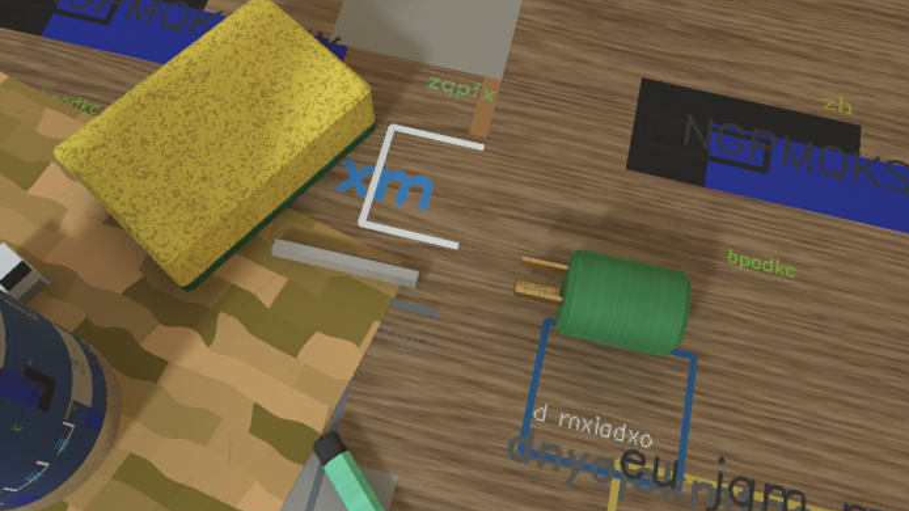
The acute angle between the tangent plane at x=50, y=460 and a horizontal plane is 90 deg.
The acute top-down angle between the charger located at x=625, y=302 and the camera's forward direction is 80 deg.
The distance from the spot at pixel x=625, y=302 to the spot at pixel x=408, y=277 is 9 cm.
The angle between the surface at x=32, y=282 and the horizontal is 90 deg.
